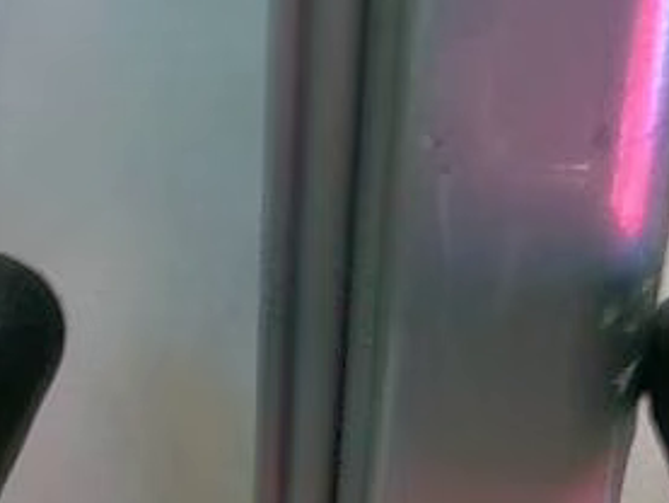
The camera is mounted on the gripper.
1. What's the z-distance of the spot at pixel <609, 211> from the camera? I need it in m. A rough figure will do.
About 0.09 meters
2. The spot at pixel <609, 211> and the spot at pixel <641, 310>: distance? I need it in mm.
About 12 millimeters
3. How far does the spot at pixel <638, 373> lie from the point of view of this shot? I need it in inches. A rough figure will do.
About 4 inches
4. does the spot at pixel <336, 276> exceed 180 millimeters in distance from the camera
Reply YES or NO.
NO
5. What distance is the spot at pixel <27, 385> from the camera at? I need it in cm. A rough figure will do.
About 9 centimeters
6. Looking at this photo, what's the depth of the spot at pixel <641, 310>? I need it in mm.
About 96 millimeters
